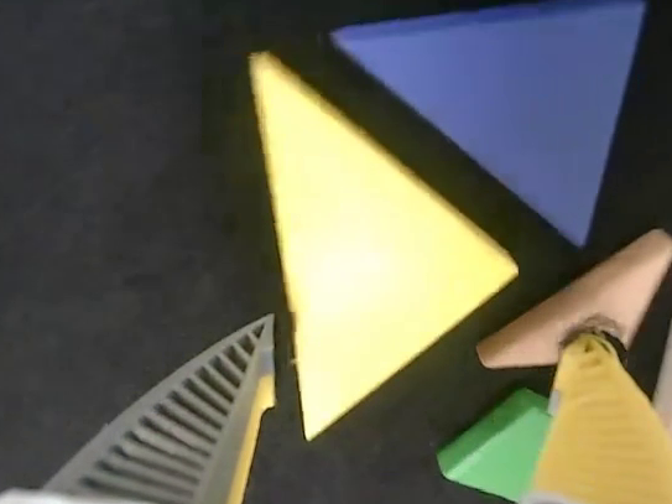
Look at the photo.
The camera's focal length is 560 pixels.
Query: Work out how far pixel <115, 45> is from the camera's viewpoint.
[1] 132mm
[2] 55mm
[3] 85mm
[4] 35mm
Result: [3]
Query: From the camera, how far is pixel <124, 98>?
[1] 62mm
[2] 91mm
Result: [2]
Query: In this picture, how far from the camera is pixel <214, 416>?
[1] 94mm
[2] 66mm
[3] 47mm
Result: [1]
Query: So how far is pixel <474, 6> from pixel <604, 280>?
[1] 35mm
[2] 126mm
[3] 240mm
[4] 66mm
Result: [4]
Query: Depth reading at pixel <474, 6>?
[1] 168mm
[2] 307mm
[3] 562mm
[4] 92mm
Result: [4]
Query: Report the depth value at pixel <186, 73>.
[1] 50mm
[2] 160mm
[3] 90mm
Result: [3]
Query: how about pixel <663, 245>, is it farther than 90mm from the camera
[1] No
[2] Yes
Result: [2]
